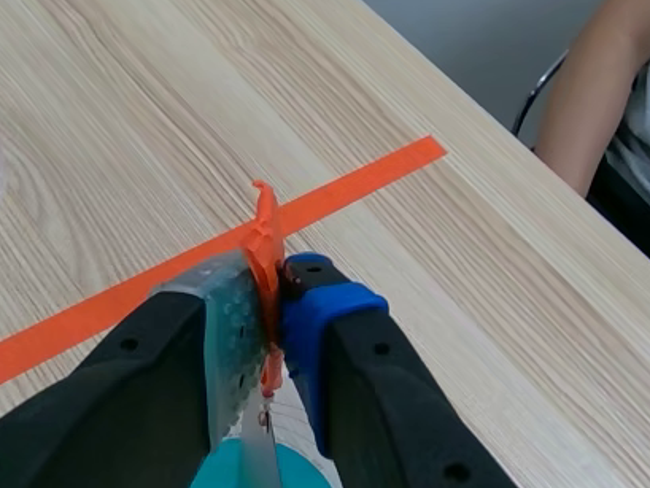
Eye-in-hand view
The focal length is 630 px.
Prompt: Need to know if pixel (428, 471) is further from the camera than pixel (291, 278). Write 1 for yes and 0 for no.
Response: 0

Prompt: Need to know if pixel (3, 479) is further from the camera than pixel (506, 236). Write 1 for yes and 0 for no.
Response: 0

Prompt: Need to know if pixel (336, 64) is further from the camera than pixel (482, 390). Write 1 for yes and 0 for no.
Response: 1

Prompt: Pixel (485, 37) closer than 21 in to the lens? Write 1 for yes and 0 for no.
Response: 0

